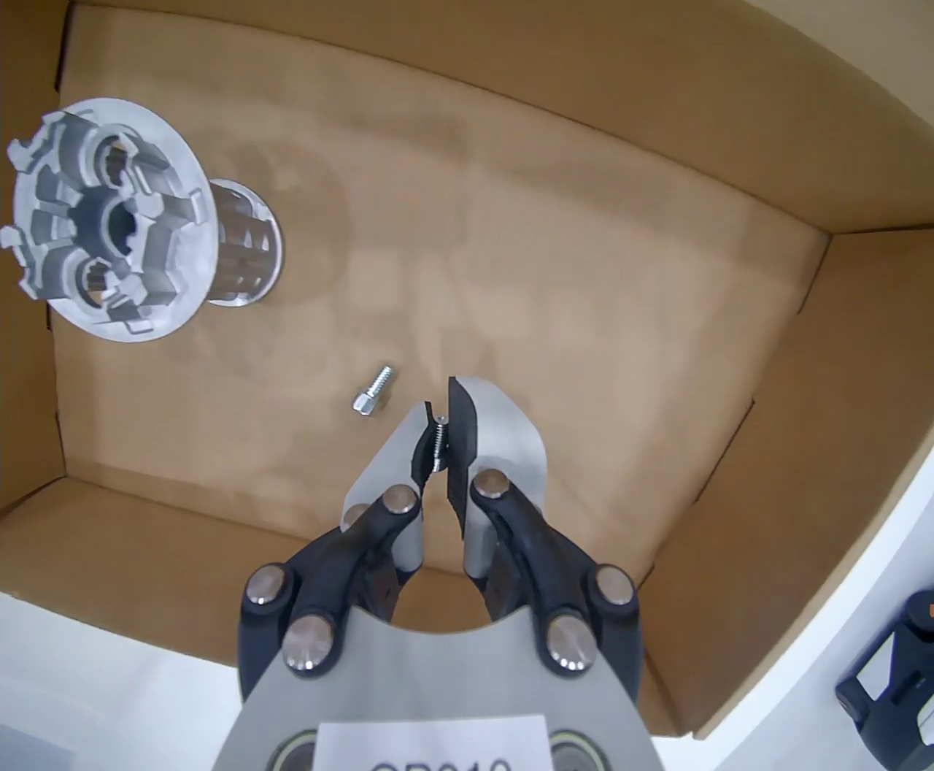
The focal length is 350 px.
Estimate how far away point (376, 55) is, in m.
0.113
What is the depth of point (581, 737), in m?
0.051
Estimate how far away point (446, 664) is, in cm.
5.8
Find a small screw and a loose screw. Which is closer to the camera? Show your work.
Small screw: at (438, 449), depth ≈ 11.1 cm
Loose screw: at (372, 390), depth ≈ 14.7 cm
Depths: 11.1 < 14.7
Closer to the camera: small screw
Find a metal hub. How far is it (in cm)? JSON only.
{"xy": [109, 217], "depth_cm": 8.3}
